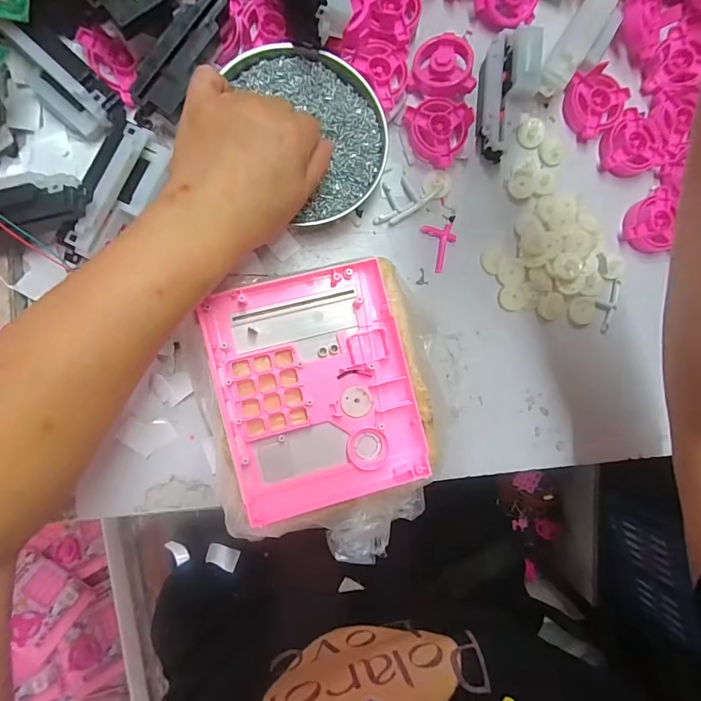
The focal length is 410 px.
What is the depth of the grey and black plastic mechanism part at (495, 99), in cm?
33.8
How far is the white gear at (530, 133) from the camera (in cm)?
35.4
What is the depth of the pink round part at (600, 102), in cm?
35.3
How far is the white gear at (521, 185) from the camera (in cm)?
35.2
